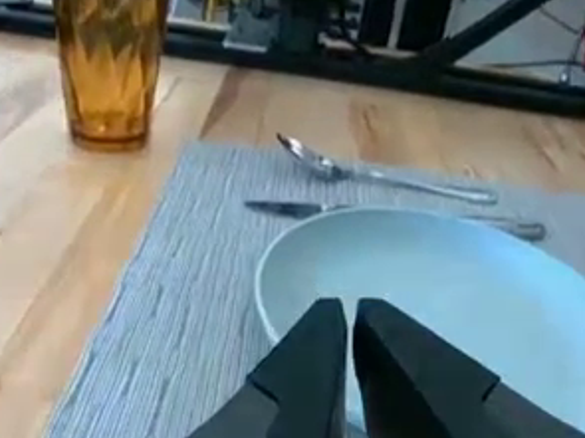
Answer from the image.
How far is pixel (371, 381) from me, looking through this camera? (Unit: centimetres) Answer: I'd estimate 9.2 cm.
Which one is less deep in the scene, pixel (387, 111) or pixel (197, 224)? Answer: Pixel (197, 224) is closest.
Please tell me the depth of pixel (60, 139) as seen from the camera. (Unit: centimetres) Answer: 51.3 cm from the camera.
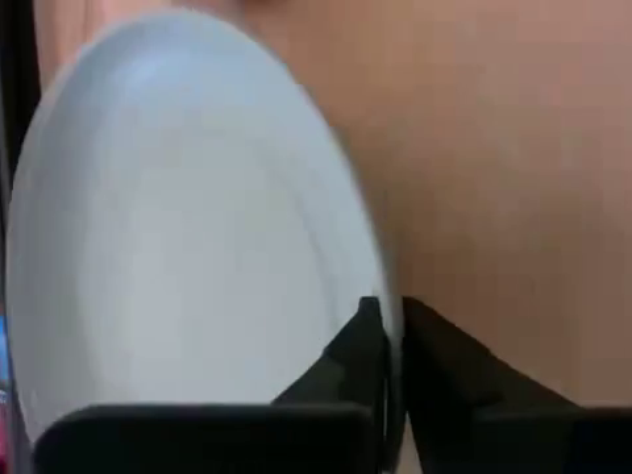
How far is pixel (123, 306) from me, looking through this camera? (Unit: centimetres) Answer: I'd estimate 18.6 cm.
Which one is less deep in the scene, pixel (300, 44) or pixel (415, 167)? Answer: Pixel (415, 167) is closest.
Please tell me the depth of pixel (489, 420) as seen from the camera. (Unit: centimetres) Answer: 5.0 cm from the camera.
